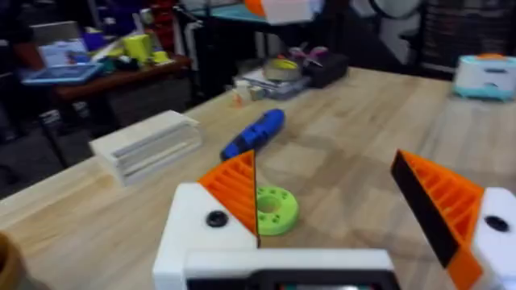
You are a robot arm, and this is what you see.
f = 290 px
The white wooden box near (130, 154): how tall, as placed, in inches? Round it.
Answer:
2 inches.
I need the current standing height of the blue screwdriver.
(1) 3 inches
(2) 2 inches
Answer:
2
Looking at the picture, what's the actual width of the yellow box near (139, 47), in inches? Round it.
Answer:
5 inches.
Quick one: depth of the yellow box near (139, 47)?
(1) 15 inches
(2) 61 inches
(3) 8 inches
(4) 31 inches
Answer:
2
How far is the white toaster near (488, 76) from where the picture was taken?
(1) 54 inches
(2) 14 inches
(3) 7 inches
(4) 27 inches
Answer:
4
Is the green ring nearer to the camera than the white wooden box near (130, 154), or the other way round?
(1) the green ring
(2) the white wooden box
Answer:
1
